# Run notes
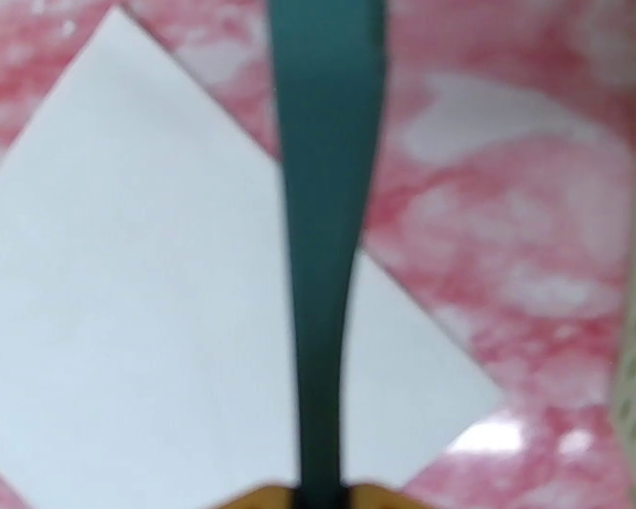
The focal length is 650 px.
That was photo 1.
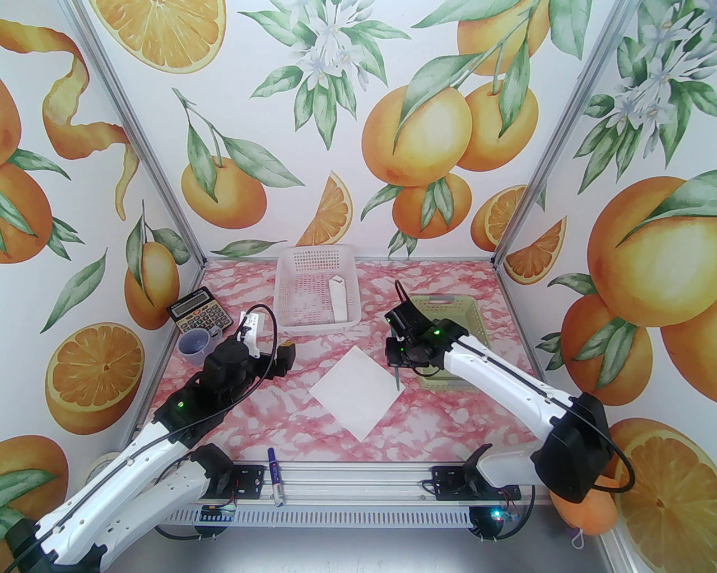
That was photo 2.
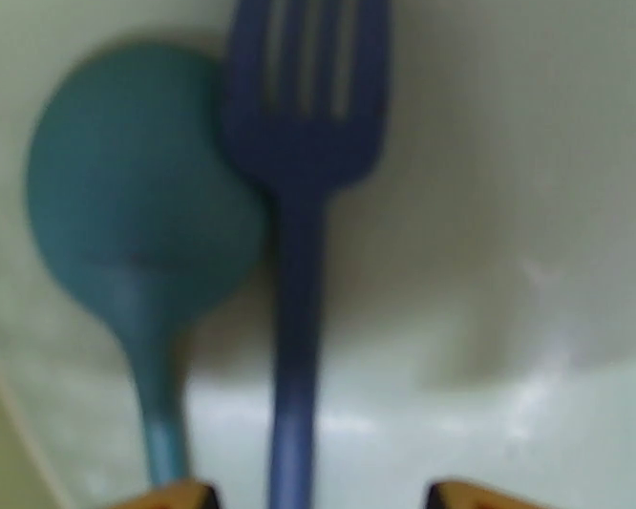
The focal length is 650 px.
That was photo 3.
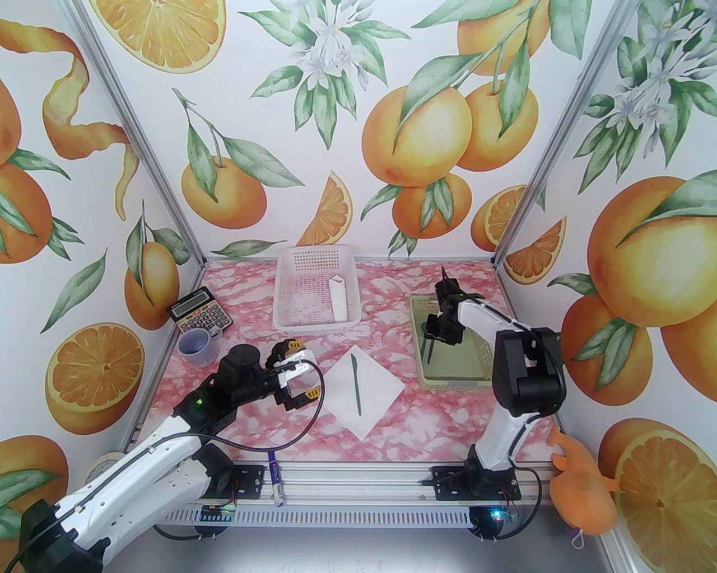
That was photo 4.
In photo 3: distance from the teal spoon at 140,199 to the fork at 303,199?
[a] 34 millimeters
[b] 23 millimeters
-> [b]
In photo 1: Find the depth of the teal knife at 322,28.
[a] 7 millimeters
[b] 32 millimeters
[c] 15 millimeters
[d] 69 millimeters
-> [d]
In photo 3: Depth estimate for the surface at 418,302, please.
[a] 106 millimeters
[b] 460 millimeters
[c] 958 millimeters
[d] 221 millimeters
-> [a]
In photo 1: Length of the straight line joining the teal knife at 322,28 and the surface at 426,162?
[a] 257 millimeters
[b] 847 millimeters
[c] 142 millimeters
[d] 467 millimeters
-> [c]
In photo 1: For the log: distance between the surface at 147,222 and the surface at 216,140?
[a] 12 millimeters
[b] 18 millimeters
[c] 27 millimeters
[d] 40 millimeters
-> [d]
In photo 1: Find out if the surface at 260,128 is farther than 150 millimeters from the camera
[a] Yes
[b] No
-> [a]
